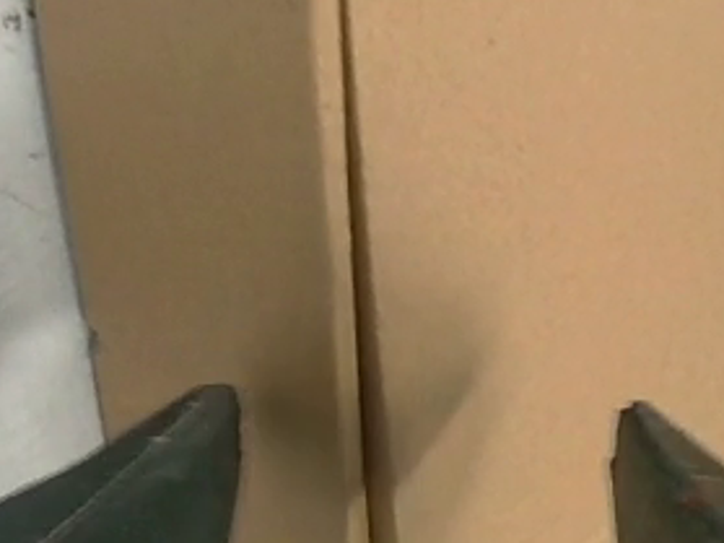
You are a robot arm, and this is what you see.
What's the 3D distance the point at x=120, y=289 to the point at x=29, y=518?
Around 7.5 cm.
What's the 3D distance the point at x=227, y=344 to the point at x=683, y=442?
Around 6.9 cm.
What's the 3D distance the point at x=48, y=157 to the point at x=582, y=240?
Around 9.2 cm.
